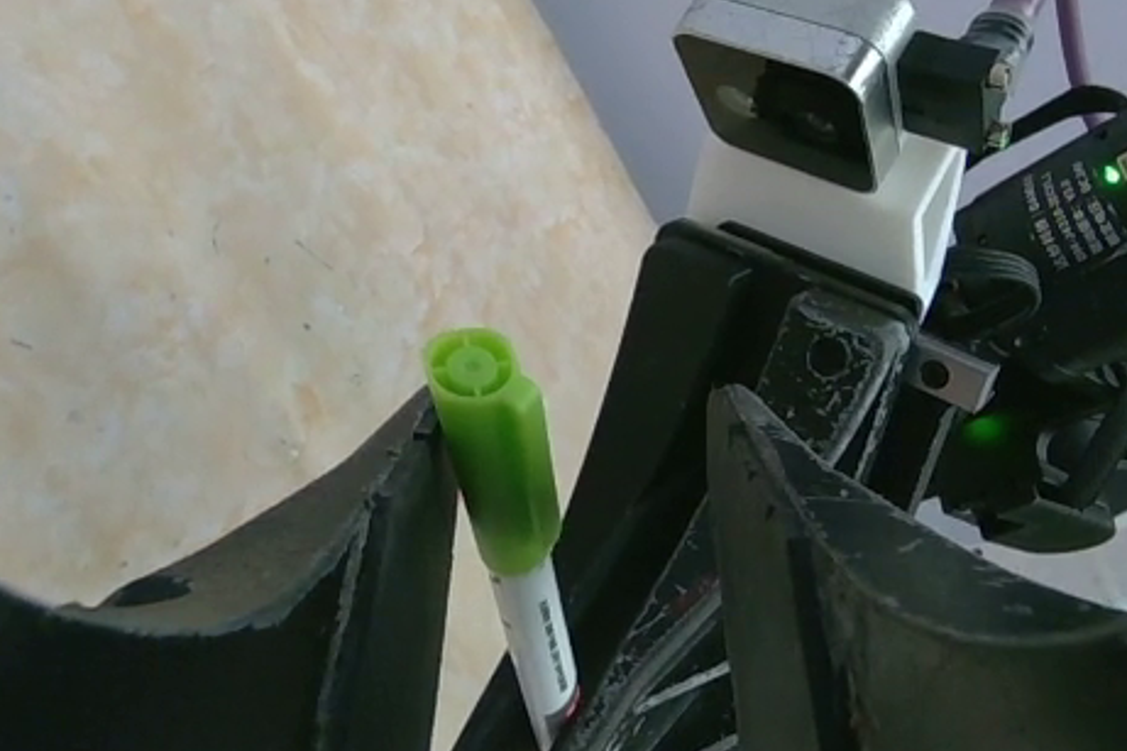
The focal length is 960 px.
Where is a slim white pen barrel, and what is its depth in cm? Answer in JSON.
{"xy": [529, 595], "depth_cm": 14.7}
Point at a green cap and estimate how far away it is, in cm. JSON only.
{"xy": [485, 399], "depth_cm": 11.8}
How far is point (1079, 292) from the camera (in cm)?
23.4
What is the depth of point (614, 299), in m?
0.70
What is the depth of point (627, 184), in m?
0.79
